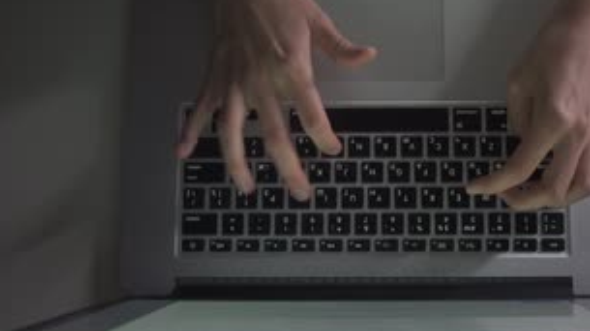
the laptop hinge max extent (mm): 253
max dimension of the laptop keyboard (mm): 244
the keyboard key at <387, 119> measured length (mm): 102
